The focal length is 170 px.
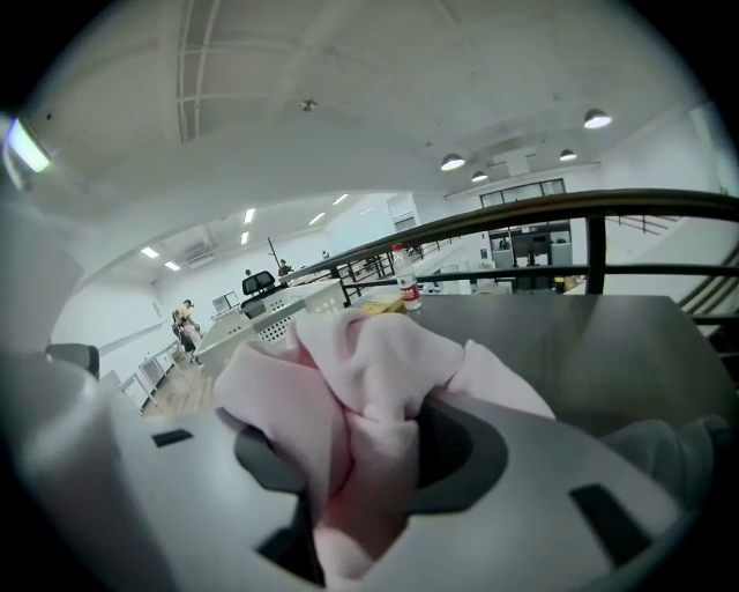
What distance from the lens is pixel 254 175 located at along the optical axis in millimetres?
1923

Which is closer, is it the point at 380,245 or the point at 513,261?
the point at 380,245

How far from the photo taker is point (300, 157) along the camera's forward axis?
2.29 meters

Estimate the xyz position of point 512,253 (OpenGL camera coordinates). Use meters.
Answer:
(5.831, 1.914, -6.001)

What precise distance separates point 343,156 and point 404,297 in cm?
353.5

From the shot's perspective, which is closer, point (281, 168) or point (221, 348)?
point (221, 348)

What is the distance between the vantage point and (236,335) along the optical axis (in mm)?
182

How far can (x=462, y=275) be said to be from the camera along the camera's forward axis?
68.8cm

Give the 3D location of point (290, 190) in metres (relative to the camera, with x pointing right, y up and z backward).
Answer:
(-1.268, 1.717, -2.337)

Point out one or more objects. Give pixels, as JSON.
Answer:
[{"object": "pink garment", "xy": [345, 382]}]

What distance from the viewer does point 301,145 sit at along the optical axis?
222.5 centimetres

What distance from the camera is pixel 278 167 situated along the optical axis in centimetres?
211.3

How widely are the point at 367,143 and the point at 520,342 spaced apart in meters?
4.37

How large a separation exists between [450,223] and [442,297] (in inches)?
11.13

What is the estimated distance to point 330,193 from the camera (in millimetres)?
2855

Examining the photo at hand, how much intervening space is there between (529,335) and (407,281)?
375 millimetres

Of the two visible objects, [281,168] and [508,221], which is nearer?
[508,221]

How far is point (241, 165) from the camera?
1.76m
